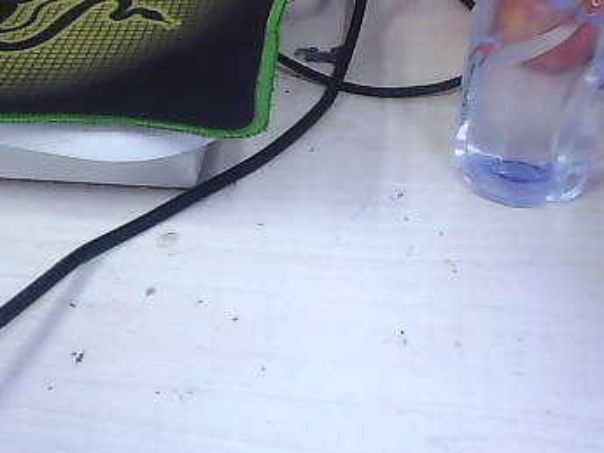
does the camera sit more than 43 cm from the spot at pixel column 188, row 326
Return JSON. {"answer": false}
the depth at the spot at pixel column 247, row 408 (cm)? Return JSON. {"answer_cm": 26.6}
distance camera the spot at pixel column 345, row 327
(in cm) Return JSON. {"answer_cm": 29.1}
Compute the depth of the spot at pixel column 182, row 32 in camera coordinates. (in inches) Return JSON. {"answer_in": 12.5}
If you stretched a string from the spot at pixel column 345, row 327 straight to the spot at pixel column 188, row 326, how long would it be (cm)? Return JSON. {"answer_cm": 5.7}
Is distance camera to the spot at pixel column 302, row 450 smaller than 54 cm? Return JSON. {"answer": true}
